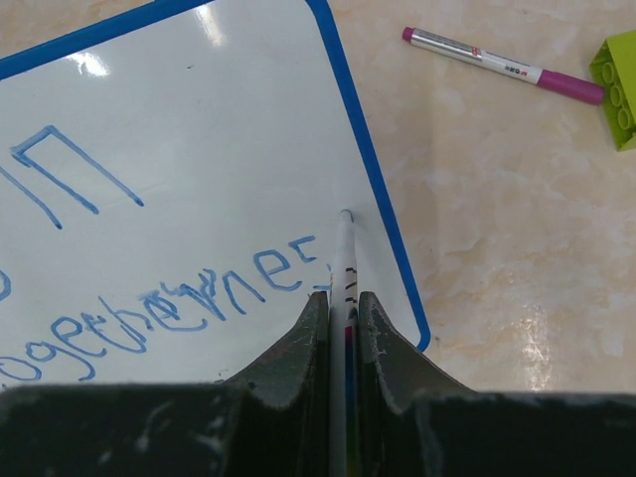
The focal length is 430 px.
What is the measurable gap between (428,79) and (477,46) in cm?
4.2

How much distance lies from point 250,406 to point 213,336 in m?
0.22

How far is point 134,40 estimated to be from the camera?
0.15 meters

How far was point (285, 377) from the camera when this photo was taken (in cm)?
7.7

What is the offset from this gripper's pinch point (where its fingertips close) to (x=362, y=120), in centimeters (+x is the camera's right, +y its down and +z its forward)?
(0.7, -6.7, 1.8)

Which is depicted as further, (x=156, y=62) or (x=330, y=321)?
(x=156, y=62)

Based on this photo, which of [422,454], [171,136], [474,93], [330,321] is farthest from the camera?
[474,93]

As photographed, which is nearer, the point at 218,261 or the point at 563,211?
the point at 218,261

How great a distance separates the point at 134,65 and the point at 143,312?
0.416ft

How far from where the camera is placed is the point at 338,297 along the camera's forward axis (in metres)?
0.13

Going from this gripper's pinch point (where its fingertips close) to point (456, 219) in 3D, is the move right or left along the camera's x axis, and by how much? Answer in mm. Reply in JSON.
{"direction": "right", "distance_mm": 82}

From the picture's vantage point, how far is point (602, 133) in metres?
0.26

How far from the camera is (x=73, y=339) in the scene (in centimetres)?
24.4

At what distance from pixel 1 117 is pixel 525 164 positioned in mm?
275

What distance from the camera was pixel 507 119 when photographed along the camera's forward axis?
282 millimetres

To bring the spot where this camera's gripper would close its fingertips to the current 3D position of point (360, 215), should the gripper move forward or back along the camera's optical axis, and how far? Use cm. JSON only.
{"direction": "forward", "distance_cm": 4.5}

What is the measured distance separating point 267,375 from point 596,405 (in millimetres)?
56

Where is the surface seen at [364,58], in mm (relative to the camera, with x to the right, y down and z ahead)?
(35, -134, 318)

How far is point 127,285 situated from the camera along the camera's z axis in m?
0.22

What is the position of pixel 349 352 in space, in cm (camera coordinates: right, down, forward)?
(0.8, 2.9, 11.0)

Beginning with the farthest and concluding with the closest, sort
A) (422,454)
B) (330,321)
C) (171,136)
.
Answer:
1. (171,136)
2. (330,321)
3. (422,454)

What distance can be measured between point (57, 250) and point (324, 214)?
124mm

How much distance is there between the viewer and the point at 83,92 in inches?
6.41

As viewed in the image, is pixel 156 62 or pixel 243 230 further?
pixel 243 230

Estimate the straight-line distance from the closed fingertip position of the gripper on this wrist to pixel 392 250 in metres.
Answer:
0.07

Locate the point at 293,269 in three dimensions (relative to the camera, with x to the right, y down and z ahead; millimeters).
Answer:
(-11, 15, 213)

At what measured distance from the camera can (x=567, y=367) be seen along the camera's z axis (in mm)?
247
